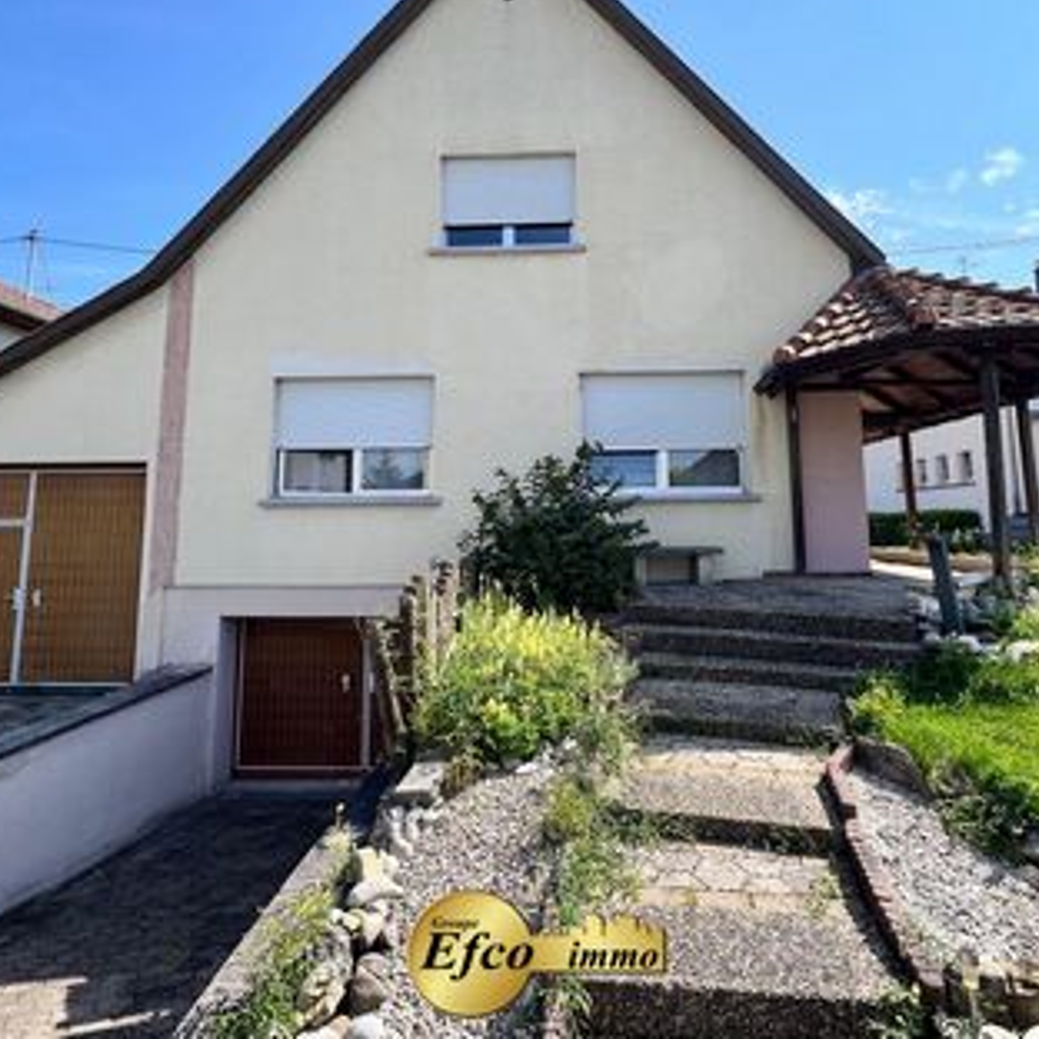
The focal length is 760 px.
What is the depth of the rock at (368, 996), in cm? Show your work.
Edge pixels: (358, 969), (358, 1016)
True span ~ 20.4 cm
Apparent span = 1016 - 969 = 47 px
Distance from the camera = focal length * true span / apparent span = 760 * 20.4 / 47 = 329.9 cm
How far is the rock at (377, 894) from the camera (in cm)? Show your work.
Edge pixels: (344, 905), (401, 885)
True span ~ 30.5 cm
Apparent span = sqrt((401 - 344)**2 + (905 - 885)**2) = 60 px
Distance from the camera = focal length * true span / apparent span = 760 * 30.5 / 60 = 386.3 cm
